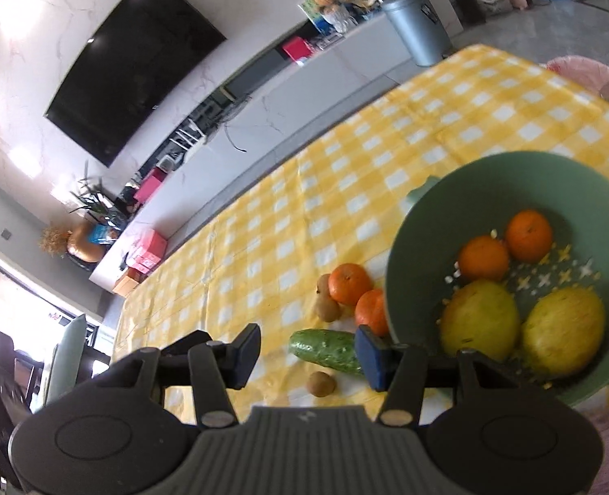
Q1. Need depth of pixel (254, 121) from the camera. Measure in inches. No need to be exact.
A1. About 63 in.

Q2. Of pixel (369, 220) and pixel (66, 309), which one is farther from the camera?
A2. Pixel (66, 309).

Q3. What's the camera depth reading for pixel (212, 277)? Measure in inches. No need to be exact.
A3. About 21 in.

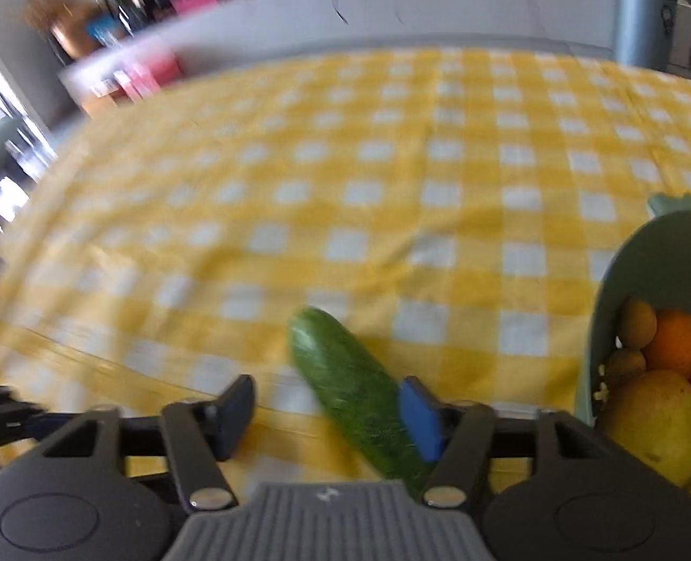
Q4. Need depth of pixel (28, 51) from the camera. Measure in inches. No need to be exact.
A4. About 65 in.

Q5. Of pixel (406, 113) and pixel (64, 172), which one is farther from the camera?
A5. Pixel (64, 172).

Q6. What's the camera depth reading for pixel (528, 221)? Measure in inches. No need to be exact.
A6. About 10 in.

